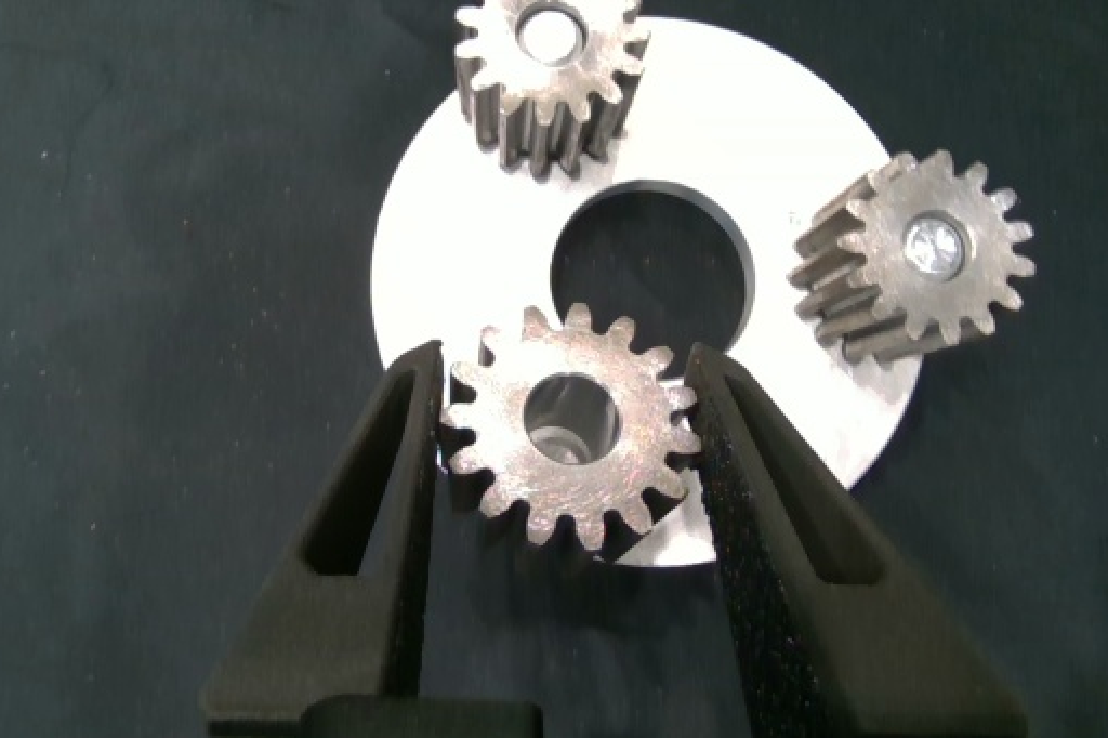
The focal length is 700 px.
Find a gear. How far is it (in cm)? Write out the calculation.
Position in the image: (905, 247)
Edges: (886, 165), (935, 349)
Span in pixels = √((935 − 886)² + (349 − 165)²) = 190 px
Actual span ≈ 4.1 cm
Depth = focal length × actual span / span in pixels = 700 × 4.1 / 190 = 15.1 cm
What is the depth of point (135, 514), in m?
0.172
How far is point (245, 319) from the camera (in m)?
0.178
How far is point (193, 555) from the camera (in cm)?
17.1
